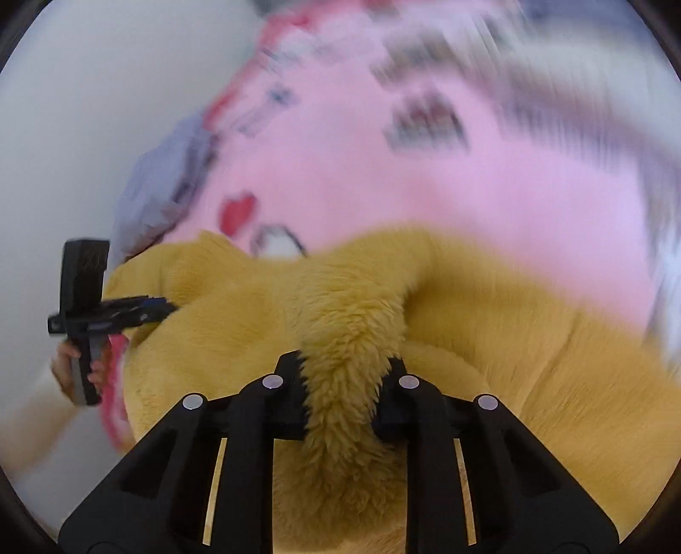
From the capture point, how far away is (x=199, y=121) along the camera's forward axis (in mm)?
491

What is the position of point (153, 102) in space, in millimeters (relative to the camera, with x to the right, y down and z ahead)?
(-743, -673, 687)

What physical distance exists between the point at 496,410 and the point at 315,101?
0.509 metres

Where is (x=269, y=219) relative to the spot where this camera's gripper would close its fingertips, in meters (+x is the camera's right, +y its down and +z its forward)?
(-0.095, -0.105, 0.212)

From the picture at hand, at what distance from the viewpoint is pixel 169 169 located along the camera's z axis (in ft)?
1.408

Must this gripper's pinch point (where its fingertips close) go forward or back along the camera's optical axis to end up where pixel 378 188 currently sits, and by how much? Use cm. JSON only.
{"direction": "forward", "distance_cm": 14.6}

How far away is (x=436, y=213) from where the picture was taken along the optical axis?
233 millimetres

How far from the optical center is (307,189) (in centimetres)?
32.8

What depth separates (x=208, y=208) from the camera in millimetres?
431

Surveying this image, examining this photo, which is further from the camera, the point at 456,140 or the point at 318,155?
the point at 318,155

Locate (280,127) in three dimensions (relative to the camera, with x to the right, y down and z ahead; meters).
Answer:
(-0.108, -0.265, 0.428)

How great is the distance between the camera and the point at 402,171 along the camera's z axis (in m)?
0.269

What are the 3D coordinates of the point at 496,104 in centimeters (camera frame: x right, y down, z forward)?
(19.9, -20.9, 23.6)

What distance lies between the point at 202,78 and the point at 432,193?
1240mm

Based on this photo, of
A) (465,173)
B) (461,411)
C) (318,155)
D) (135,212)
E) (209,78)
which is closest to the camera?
(461,411)

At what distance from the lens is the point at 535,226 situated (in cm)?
17.9

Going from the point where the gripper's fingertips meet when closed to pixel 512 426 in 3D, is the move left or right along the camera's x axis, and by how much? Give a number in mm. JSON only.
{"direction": "right", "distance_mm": 49}

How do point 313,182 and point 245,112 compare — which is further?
point 245,112

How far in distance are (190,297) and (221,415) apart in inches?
9.61

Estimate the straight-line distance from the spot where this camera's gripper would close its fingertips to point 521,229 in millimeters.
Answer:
181

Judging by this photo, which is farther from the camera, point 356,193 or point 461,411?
point 356,193

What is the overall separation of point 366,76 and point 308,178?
0.250 meters

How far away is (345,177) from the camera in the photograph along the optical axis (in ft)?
0.996

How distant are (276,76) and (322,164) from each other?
0.522 metres

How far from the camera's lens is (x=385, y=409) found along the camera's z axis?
0.233 ft

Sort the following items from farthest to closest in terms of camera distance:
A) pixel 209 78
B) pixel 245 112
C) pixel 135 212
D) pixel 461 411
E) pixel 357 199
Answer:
pixel 209 78
pixel 245 112
pixel 135 212
pixel 357 199
pixel 461 411

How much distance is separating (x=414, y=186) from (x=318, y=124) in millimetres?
222
